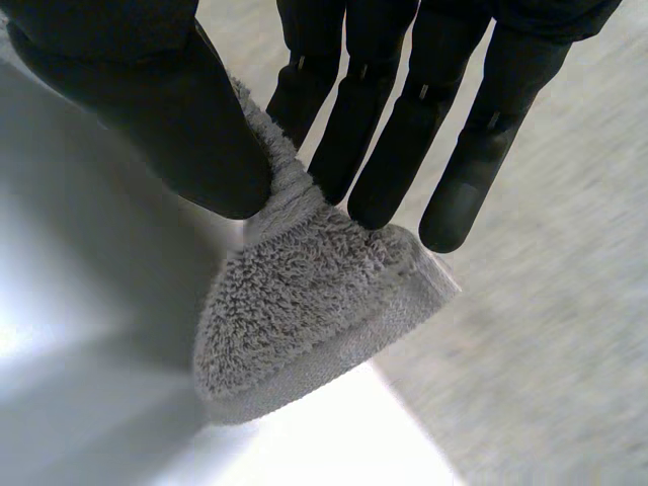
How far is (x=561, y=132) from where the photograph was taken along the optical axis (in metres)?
0.495

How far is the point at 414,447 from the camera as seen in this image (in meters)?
0.497

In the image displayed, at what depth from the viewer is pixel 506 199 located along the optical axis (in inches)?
20.28

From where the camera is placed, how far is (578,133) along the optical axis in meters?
0.489

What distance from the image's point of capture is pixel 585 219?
490 millimetres

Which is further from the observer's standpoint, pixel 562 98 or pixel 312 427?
pixel 562 98

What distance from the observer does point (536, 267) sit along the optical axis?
0.508m

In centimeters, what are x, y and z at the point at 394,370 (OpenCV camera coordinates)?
(10.5, 18.5, 56.5)

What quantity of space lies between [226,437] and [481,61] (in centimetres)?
52.3

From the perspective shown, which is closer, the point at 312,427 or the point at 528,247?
the point at 312,427

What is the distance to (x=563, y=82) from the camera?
49.2 cm

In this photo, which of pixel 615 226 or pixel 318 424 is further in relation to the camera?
pixel 615 226

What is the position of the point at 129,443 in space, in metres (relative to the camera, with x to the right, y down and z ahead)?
(-0.099, 0.106, 0.204)

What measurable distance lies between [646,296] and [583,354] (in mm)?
100

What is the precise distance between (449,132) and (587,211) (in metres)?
0.197

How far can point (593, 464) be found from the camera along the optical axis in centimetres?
49.5

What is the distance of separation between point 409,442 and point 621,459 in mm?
260

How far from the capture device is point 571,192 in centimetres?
49.3

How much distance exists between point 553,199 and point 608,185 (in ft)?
0.202

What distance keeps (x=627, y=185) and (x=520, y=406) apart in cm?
30.6

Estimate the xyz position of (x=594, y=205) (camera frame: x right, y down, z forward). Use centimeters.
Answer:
(33.8, -4.3, 48.6)
